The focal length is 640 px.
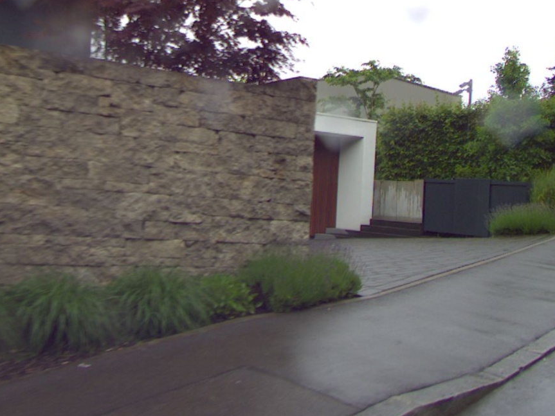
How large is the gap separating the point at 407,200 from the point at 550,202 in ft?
18.6

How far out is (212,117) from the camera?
5777mm

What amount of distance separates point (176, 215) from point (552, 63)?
4071 centimetres

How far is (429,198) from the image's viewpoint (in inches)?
603

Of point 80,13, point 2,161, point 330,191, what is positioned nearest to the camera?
point 2,161

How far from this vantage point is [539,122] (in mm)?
15648

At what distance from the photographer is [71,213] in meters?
5.02

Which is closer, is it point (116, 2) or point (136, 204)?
point (136, 204)

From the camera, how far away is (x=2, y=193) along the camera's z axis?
4.69 metres

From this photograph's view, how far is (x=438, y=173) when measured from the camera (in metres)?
17.9

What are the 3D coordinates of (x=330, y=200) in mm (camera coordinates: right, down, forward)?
(1293, -206, 17177)

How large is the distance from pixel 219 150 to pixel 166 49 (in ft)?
5.77

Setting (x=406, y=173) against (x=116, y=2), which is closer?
(x=116, y=2)

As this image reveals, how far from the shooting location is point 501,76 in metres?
16.4

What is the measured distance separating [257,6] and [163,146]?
5.62ft

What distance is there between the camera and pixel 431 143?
1874 cm

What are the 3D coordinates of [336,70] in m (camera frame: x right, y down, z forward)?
(2.44, -5.60, 27.46)

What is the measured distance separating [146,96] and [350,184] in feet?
40.1

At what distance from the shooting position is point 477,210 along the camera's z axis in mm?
14664

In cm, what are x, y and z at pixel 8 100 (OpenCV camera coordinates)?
(-209, -80, 469)

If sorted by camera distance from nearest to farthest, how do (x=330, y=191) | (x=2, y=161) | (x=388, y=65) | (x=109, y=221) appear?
(x=2, y=161)
(x=109, y=221)
(x=330, y=191)
(x=388, y=65)

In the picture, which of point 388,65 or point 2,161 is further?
point 388,65

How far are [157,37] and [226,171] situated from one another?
84.0 inches
